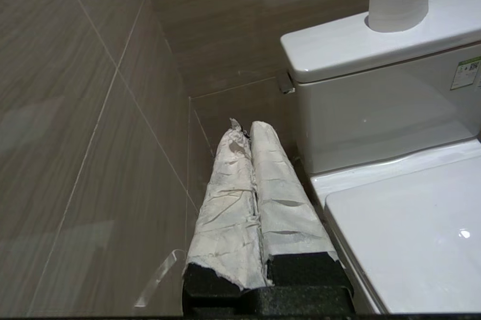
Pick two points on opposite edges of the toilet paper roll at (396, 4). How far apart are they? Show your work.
True size ≈ 10.5 cm
Endpoints: (369, 4), (428, 4)
Size in the image = 428 − 369 = 59 px
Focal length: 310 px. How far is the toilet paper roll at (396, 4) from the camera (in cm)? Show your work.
Distance from the camera = focal length × true size ÷ size in the image = 310 × 10.5 ÷ 59 = 55.2 cm
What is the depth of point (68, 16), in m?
0.34
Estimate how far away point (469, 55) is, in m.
0.57
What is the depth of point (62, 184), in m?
0.27
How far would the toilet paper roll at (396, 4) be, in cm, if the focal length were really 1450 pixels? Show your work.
Distance from the camera = focal length × true size ÷ size in the image = 1450 × 10.5 ÷ 59 = 258.1 cm
